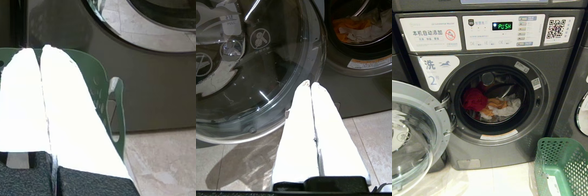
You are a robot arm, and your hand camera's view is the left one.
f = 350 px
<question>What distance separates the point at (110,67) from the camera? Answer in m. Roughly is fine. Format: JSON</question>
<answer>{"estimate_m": 0.82}</answer>
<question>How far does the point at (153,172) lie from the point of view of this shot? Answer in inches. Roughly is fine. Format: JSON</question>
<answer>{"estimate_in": 37}</answer>
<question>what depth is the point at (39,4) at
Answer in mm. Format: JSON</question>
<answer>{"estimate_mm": 680}</answer>
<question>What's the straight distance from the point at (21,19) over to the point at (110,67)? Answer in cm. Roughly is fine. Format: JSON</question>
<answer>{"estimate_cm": 23}</answer>
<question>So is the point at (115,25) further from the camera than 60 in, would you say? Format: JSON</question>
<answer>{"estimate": false}</answer>
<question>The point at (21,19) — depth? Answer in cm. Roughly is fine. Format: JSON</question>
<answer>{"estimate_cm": 72}</answer>
